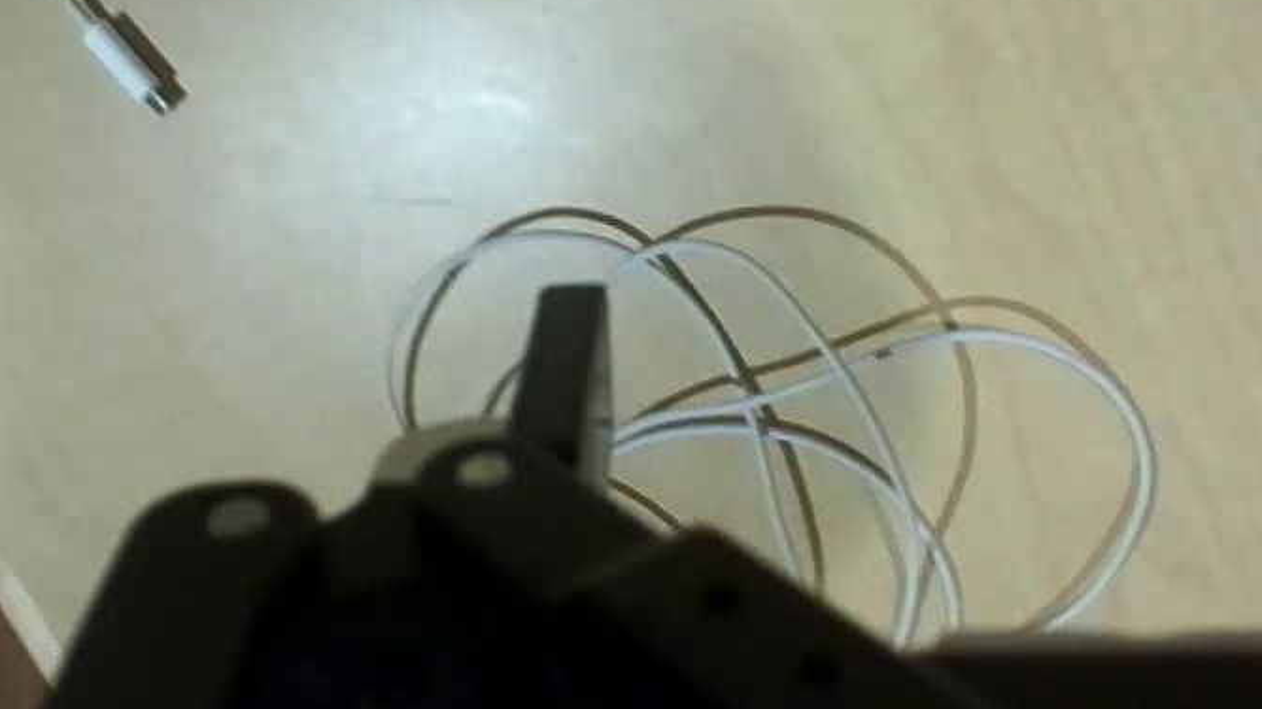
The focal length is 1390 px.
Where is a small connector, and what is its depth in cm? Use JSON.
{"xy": [123, 50], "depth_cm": 41.4}
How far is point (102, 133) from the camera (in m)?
0.43
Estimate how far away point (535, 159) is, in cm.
39.7
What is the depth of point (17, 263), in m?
0.45
